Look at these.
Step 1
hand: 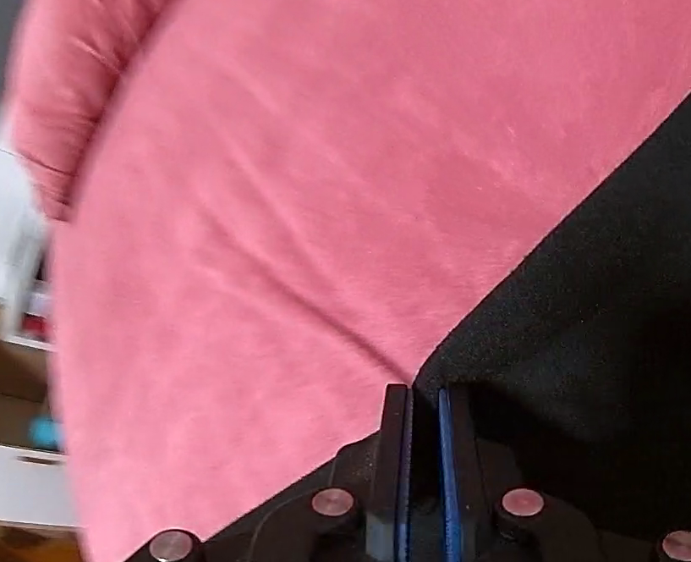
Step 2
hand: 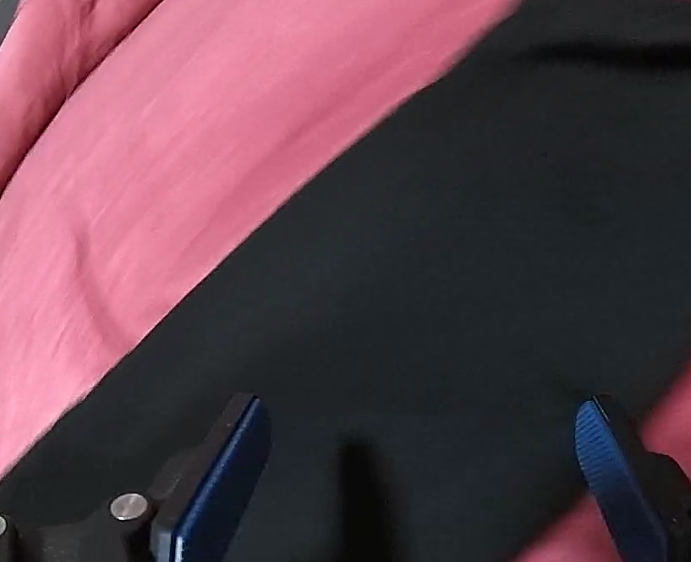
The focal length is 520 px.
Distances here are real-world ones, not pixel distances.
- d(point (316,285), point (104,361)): 18.7 centimetres.
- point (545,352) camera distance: 15.2 centimetres.
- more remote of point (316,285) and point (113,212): Point (113,212).
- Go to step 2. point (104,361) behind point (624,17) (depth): 12.4 centimetres.
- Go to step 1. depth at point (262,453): 32.1 centimetres.
